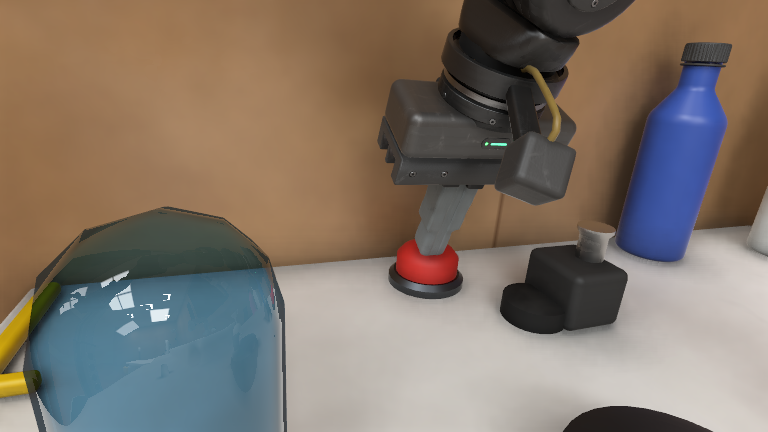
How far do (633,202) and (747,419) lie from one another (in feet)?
0.807

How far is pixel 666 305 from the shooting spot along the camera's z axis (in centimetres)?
34.8

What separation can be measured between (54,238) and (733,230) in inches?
28.86

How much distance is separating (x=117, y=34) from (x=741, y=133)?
645 mm

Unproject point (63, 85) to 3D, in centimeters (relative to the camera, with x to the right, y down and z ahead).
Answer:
(-21.1, -8.6, 27.7)

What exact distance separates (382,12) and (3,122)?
0.886ft

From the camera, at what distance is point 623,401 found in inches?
9.46

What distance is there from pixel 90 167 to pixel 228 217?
3.90 inches

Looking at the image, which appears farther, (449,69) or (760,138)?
(760,138)

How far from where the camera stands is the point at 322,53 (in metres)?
0.322

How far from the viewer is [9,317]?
0.278 m

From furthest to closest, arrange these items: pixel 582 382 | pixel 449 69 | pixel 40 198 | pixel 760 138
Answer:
pixel 760 138
pixel 40 198
pixel 582 382
pixel 449 69

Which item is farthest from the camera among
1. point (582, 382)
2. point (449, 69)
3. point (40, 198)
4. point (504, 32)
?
point (40, 198)

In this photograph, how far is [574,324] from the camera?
297 millimetres

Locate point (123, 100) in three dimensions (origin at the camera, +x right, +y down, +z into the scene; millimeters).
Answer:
(-180, -80, 291)

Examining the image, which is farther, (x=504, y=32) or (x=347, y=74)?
(x=347, y=74)

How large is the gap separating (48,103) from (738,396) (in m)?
0.470

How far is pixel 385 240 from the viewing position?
39.6 cm

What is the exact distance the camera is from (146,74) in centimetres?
29.0

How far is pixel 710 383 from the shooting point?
26.0cm

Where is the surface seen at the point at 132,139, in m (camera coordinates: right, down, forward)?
(-0.180, -0.055, 0.301)

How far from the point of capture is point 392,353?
0.268 meters

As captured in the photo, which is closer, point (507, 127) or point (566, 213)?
point (507, 127)
